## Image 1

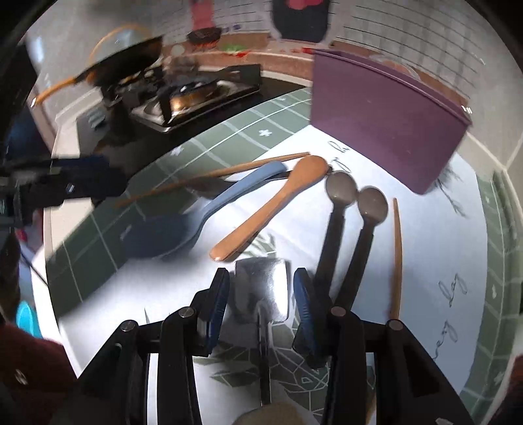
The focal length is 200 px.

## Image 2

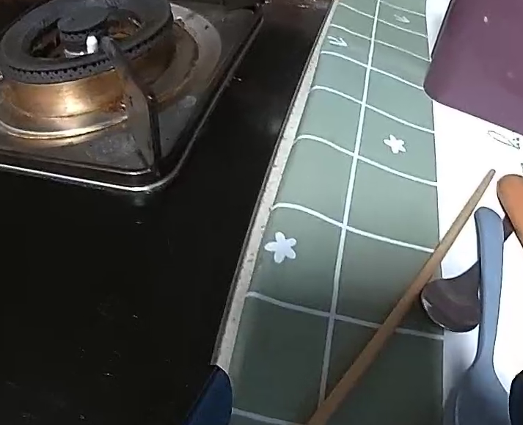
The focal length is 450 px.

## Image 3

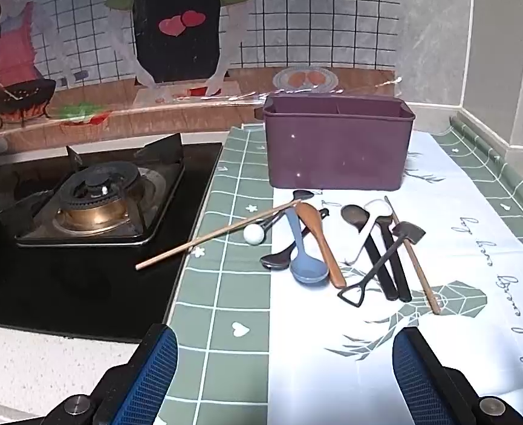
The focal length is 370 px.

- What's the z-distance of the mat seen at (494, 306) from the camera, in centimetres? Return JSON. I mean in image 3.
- {"value_cm": 29.3}
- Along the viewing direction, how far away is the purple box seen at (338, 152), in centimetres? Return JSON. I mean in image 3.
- {"value_cm": 46.1}
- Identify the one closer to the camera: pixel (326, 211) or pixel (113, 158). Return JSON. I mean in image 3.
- {"value": "pixel (326, 211)"}
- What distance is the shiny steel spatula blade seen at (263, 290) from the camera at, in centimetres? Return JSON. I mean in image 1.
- {"value_cm": 12.1}
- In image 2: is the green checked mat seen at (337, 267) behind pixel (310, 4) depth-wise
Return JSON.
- {"value": false}
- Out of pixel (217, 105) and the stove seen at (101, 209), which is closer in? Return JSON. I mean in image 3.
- {"value": "stove seen at (101, 209)"}
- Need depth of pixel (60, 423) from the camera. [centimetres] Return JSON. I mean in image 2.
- {"value_cm": 14.2}
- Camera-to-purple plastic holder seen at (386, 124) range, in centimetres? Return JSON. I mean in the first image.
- {"value_cm": 15.7}
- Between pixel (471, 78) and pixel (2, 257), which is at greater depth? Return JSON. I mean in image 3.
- {"value": "pixel (471, 78)"}
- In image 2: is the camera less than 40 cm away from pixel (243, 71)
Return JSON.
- {"value": true}
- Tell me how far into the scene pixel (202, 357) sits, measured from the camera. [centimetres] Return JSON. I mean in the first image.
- {"value_cm": 9.9}
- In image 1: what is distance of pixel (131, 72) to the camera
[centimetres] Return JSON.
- {"value_cm": 39.6}
